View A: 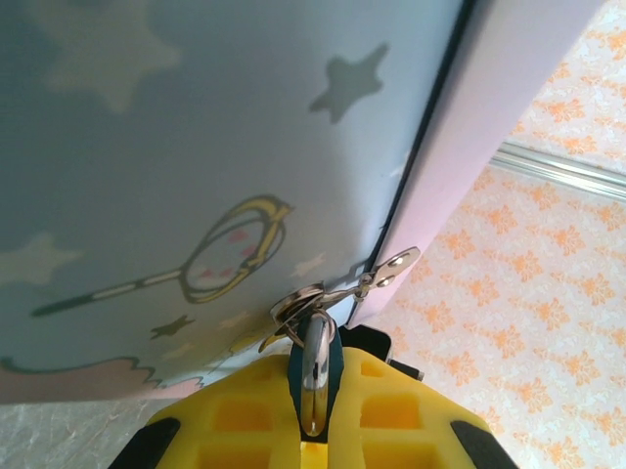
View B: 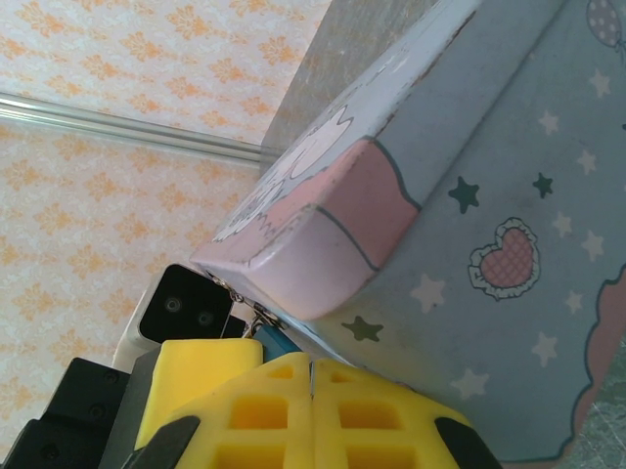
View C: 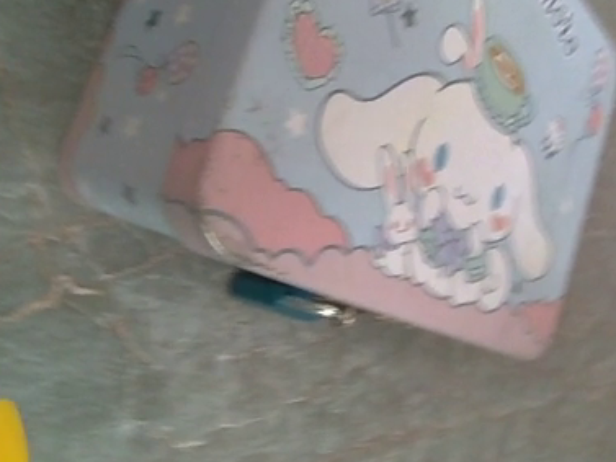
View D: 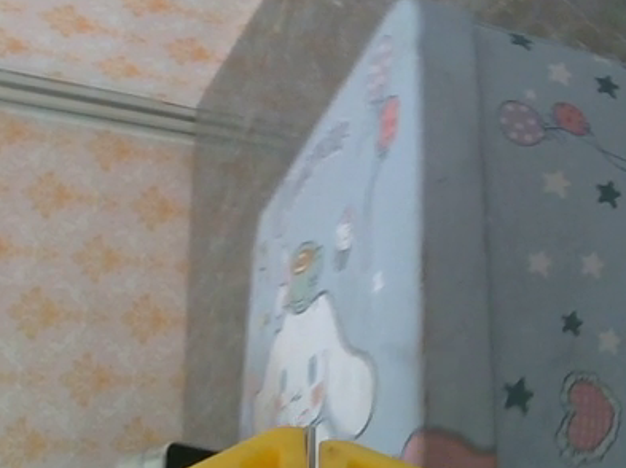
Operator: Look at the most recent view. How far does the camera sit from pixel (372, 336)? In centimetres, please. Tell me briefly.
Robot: Somewhere near 13.7 cm.
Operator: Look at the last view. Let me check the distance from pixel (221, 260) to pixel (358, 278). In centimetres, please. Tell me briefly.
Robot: About 45.7 cm, straight-line.
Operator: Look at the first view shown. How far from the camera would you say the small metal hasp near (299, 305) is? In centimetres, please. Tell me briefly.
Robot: Looks like 9.5 cm.
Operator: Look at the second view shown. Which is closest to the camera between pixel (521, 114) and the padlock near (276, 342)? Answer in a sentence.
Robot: The nearer one is pixel (521, 114).
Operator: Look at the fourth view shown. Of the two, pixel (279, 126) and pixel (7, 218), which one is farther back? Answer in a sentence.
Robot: Pixel (7, 218) sits farther back.
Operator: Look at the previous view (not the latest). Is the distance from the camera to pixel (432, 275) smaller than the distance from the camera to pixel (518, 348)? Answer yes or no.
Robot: yes
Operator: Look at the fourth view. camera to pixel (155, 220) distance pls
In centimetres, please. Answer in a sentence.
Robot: I'd estimate 78.8 cm.
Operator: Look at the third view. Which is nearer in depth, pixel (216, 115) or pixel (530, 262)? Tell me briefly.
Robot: Closer: pixel (216, 115)
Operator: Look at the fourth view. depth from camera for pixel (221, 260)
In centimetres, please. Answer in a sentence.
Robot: It's about 59.6 cm away.
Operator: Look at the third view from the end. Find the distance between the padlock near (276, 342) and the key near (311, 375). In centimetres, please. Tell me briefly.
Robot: Estimated: 4.1 cm.
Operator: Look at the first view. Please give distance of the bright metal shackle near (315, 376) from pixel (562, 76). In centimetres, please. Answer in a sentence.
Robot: It comes to 65.8 cm.
